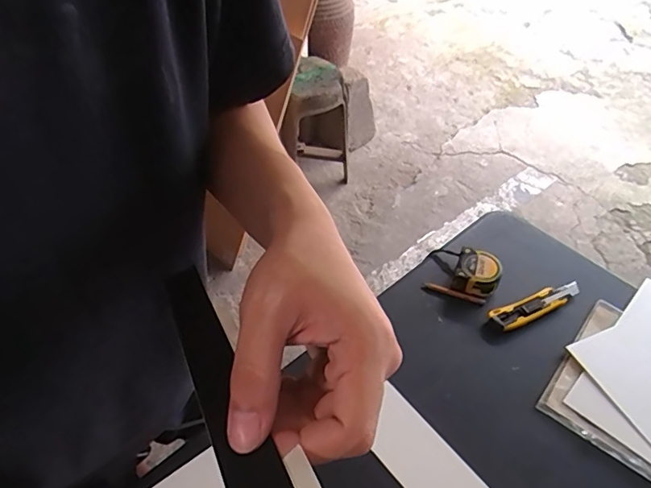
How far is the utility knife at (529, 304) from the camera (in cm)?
73.5
